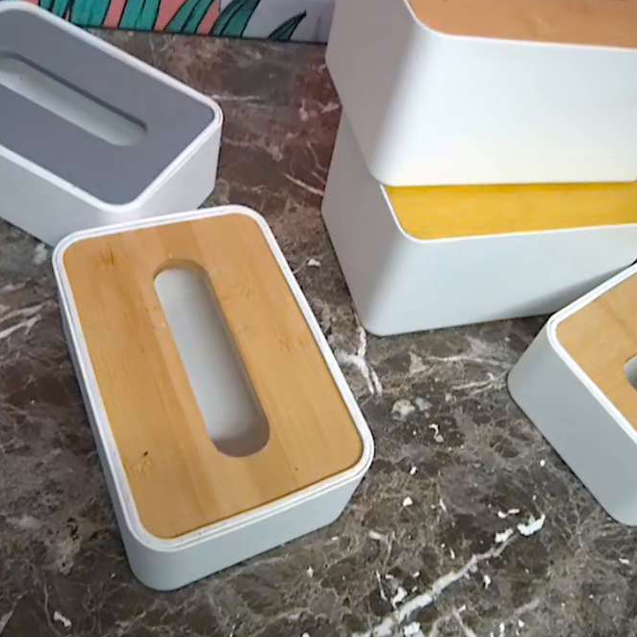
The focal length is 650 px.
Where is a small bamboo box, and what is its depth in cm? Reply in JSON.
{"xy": [236, 442], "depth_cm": 32.2}
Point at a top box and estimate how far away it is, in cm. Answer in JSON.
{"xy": [524, 53], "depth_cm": 31.9}
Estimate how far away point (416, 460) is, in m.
0.40
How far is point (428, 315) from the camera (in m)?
0.43
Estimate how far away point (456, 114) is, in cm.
34.2
